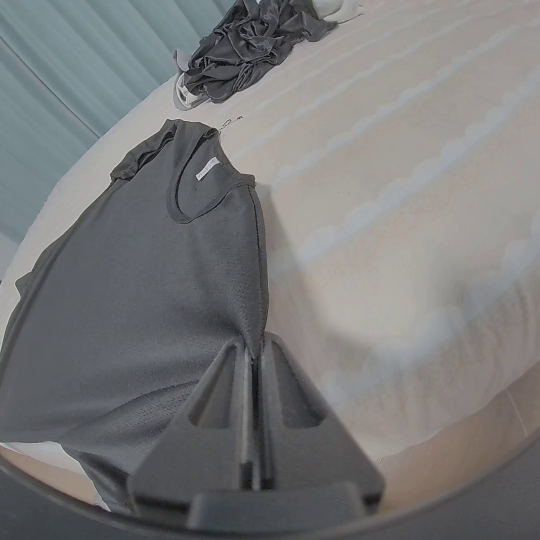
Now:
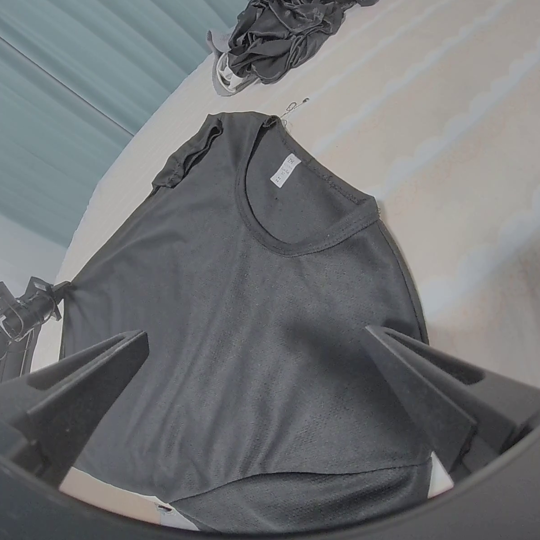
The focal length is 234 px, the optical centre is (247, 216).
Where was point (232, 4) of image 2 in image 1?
[213, 25]
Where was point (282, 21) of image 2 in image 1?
[236, 49]
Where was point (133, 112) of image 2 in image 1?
[104, 116]
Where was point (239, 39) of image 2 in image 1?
[197, 61]
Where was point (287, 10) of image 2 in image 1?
[242, 40]
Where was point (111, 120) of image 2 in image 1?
[80, 119]
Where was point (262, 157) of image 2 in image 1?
[196, 160]
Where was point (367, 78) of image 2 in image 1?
[286, 102]
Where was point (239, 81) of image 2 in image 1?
[194, 98]
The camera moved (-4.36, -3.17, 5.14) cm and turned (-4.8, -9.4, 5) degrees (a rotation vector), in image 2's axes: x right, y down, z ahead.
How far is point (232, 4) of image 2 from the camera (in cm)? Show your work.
In image 1: (213, 25)
Lens distortion: too large to triangulate
Estimated depth ≈ 110.6 cm
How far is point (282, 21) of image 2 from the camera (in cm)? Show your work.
In image 1: (236, 49)
Lens distortion: too large to triangulate
Estimated depth ≈ 31.2 cm
